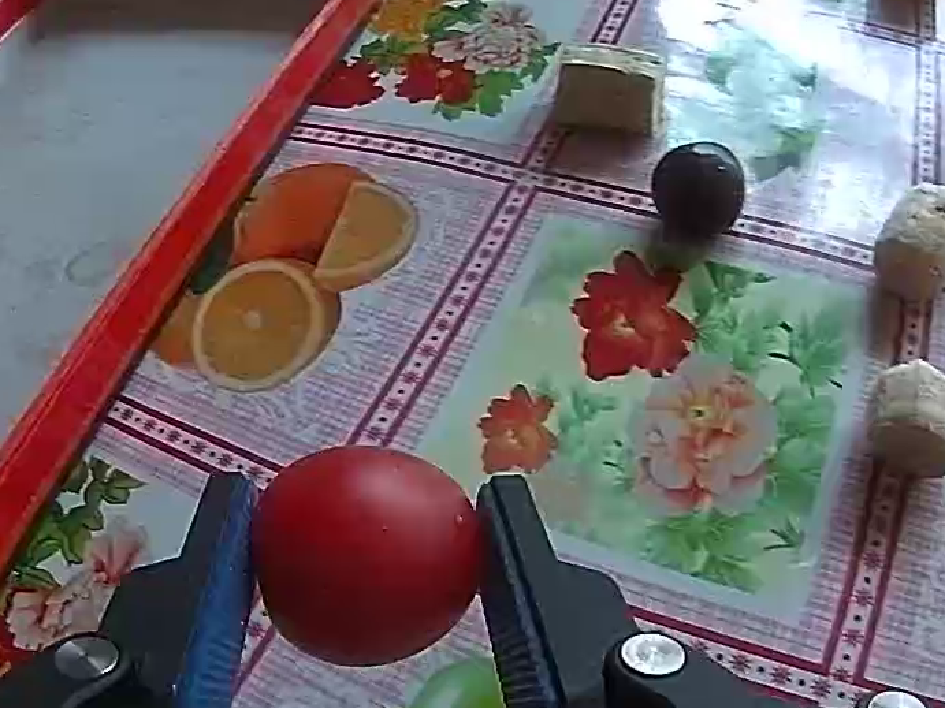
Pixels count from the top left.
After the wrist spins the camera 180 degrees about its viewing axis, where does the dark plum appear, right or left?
left
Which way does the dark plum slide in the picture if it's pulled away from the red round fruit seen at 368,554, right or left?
right
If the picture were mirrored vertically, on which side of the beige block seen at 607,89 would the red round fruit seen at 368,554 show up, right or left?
left
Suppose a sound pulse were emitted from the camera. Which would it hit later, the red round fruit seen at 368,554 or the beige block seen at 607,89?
the beige block
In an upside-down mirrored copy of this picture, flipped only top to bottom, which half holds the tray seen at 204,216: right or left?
left
